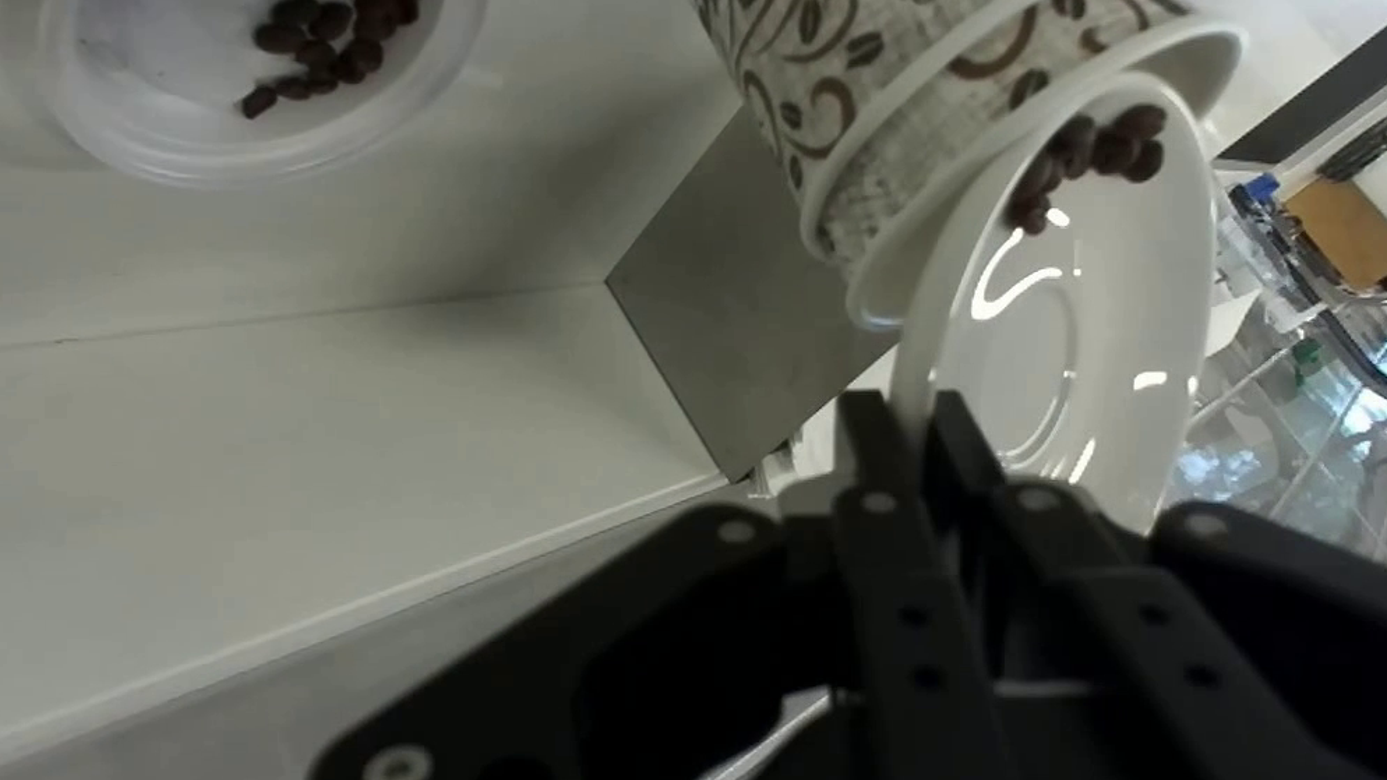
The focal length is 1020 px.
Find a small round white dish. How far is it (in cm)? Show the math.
Position in the image: (159, 2)
Edges: (41, 11), (484, 11)
Size in the image = 484 − 41 = 443 px
True size ≈ 9.2 cm
Distance from the camera = focal length × true size ÷ size in the image = 1020 × 9.2 ÷ 443 = 21.2 cm
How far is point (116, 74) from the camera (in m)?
0.22
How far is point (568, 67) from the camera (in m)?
0.31
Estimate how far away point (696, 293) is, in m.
0.41
